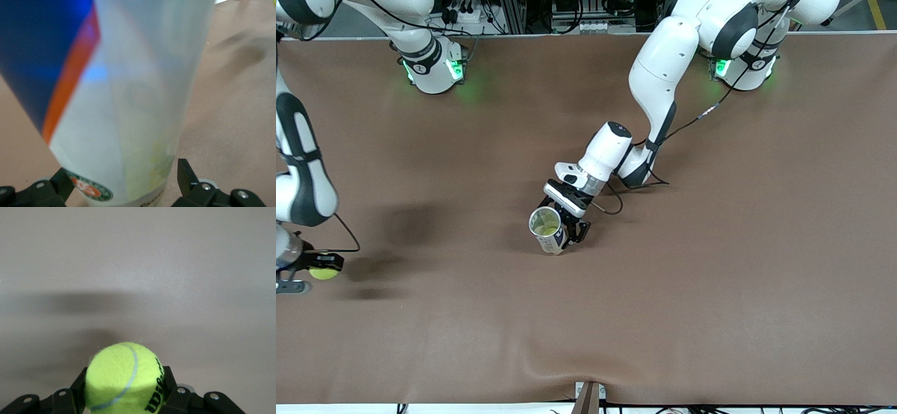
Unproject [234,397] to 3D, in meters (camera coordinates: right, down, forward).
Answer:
(0.154, 0.140, 0.273)

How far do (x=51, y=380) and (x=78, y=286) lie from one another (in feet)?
0.451

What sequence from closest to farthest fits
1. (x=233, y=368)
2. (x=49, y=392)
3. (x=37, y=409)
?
(x=37, y=409) → (x=49, y=392) → (x=233, y=368)

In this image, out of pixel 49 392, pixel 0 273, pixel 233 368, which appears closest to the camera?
pixel 0 273

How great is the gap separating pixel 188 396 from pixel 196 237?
21.4 centimetres

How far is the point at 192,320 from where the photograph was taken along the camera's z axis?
25.3 centimetres

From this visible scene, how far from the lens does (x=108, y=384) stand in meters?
0.119

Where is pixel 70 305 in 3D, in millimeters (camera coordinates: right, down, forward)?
(-91, -6, 232)

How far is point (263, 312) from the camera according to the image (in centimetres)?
26.5

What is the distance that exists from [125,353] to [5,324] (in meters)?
0.189

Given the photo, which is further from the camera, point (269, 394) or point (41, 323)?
point (269, 394)

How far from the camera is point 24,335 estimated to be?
0.751 ft

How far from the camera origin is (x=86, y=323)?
9.33 inches

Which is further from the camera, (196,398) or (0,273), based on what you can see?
(0,273)

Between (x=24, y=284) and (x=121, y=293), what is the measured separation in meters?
0.127

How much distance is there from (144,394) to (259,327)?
23.9 cm

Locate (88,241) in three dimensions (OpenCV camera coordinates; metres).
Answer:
(-0.066, -0.092, 0.227)

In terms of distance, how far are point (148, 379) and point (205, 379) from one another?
18.2 centimetres

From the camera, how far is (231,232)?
24.8 centimetres

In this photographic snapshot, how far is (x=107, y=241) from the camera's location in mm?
230

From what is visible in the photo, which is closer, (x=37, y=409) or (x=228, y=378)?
(x=37, y=409)

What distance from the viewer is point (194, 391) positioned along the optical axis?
246 millimetres

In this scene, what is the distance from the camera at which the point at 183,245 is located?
242 millimetres
